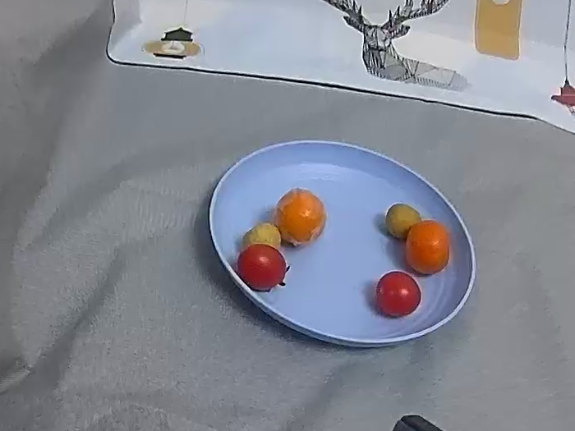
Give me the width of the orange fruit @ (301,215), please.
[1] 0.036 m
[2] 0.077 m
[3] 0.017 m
1
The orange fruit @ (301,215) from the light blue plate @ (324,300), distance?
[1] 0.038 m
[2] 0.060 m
2
